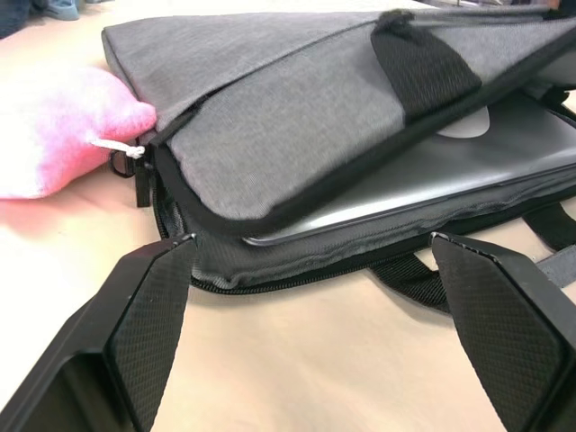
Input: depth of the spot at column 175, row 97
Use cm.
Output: Around 21.3 cm.
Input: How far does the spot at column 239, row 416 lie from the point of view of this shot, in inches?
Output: Around 5.3 in.
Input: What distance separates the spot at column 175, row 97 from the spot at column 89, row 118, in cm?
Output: Around 4.9 cm.
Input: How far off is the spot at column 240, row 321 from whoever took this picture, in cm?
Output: Around 16.3 cm.
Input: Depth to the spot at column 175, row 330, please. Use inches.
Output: Around 3.3 in.
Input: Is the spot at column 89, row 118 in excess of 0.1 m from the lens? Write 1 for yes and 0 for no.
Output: 1
